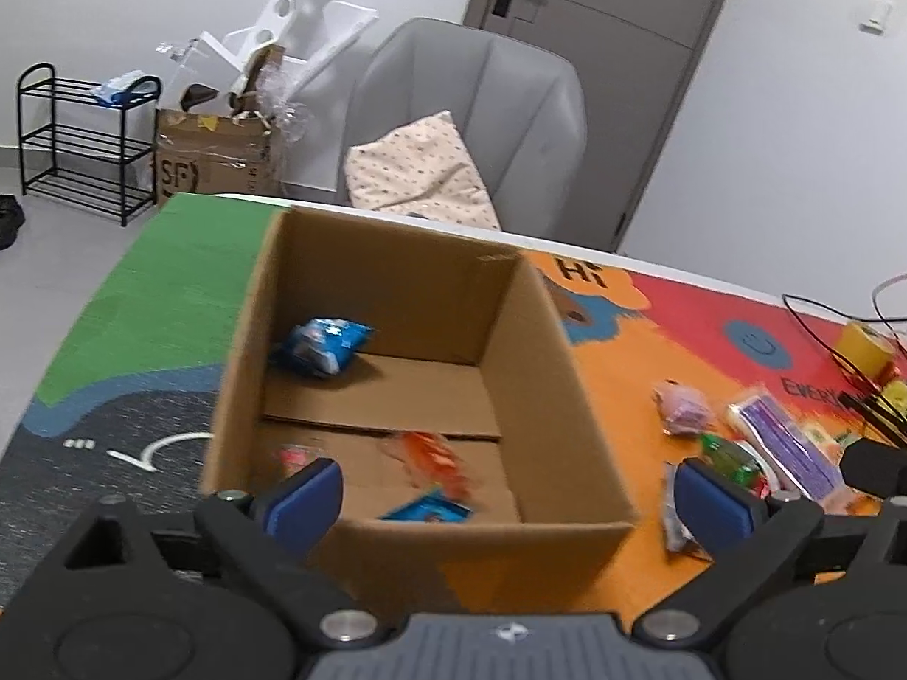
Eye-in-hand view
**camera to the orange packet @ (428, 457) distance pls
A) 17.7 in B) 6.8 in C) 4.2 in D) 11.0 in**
D

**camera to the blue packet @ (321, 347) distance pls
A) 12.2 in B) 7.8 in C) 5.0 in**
A

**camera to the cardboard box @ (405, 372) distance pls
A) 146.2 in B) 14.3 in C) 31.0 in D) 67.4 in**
B

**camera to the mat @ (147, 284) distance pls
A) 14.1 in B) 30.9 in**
A

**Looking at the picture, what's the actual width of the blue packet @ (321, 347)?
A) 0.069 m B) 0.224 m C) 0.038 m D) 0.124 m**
C

